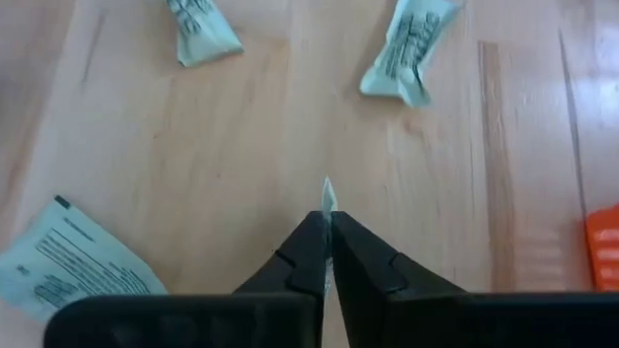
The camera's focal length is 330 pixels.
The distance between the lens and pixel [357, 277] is 0.079 metres.
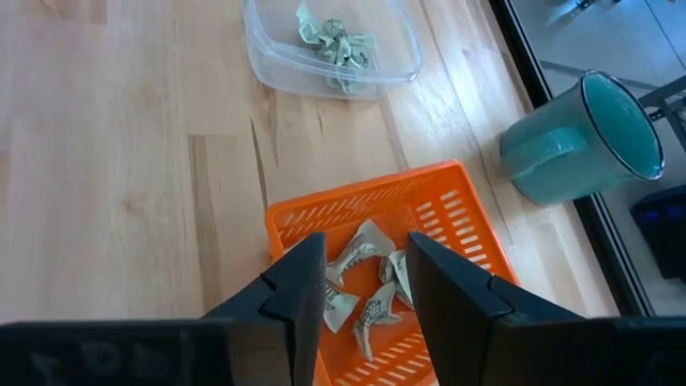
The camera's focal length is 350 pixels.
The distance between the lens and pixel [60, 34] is 0.215 metres.
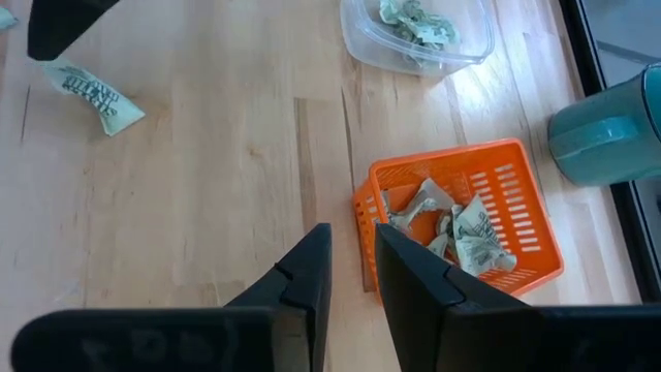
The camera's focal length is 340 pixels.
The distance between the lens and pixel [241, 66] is 0.256 metres.
